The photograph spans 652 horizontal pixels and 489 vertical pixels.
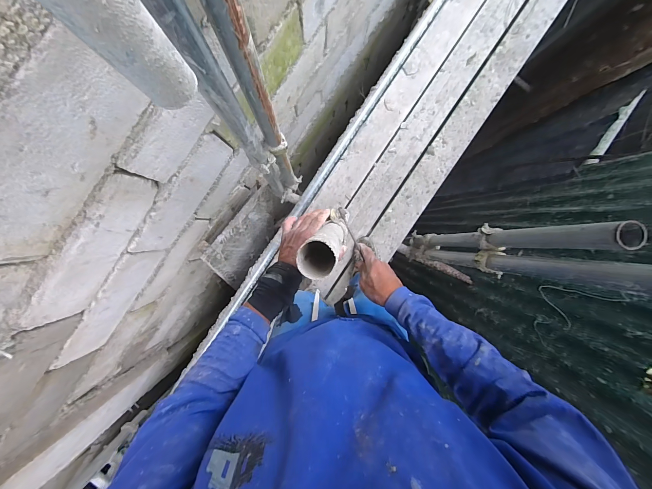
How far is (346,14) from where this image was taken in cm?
108.2

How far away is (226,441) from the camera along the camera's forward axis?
25.6 centimetres

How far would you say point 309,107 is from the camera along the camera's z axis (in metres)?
1.413

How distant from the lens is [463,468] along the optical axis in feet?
0.735

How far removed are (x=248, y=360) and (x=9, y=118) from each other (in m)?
0.427

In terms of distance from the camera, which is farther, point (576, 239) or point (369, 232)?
point (369, 232)

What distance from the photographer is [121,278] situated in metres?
0.809

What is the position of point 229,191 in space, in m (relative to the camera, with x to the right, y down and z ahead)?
(-0.385, -0.212, 1.135)

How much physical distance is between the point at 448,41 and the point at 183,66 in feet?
4.873

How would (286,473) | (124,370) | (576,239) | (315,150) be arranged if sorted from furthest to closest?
(315,150), (124,370), (576,239), (286,473)

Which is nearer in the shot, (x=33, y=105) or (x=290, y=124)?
(x=33, y=105)

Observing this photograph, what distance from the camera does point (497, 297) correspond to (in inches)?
48.79

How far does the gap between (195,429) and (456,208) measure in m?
2.164

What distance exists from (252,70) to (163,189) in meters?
0.428

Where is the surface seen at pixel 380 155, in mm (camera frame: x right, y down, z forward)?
(261, -424, 1359)

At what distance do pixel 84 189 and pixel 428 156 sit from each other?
1304 millimetres

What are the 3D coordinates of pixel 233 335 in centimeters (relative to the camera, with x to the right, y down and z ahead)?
(-13.7, 13.6, 42.3)

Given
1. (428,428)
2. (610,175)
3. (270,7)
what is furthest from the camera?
(610,175)

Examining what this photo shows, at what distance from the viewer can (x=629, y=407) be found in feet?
2.133

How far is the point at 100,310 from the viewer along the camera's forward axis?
798 millimetres

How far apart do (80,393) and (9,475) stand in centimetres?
24.1

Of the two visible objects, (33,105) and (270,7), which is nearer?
(33,105)

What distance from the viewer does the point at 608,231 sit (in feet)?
1.582
